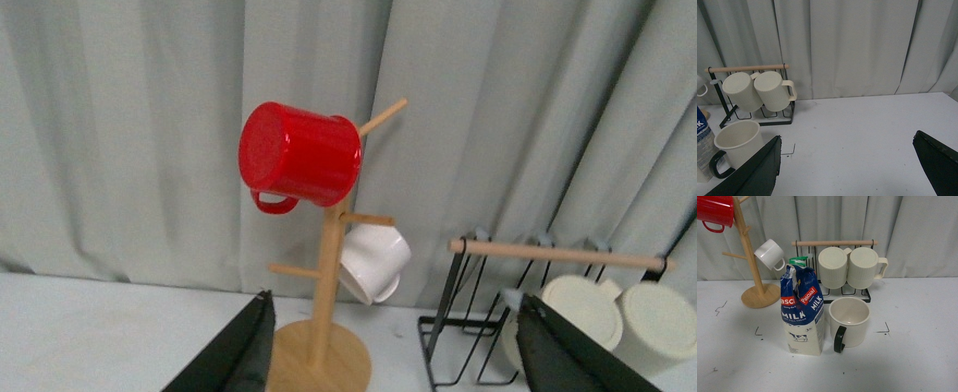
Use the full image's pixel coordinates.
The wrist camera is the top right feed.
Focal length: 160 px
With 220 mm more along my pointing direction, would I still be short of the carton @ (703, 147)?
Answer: no
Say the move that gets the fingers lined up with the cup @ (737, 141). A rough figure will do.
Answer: Correction is 234 mm to the left and 221 mm down.
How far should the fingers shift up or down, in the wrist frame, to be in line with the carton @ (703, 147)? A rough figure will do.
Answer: Move 175 mm down.
